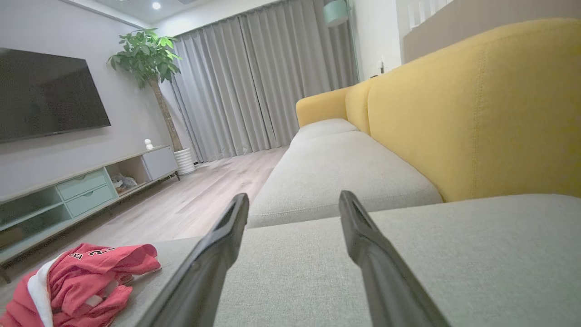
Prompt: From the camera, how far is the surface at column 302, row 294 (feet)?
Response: about 0.9 feet

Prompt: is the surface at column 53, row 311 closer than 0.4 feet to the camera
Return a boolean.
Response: false

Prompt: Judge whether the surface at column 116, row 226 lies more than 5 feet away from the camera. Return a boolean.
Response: true

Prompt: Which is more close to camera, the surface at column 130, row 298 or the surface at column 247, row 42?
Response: the surface at column 130, row 298

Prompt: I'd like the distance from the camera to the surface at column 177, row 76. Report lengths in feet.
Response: about 12.0 feet

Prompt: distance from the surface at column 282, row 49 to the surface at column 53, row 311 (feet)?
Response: about 12.5 feet

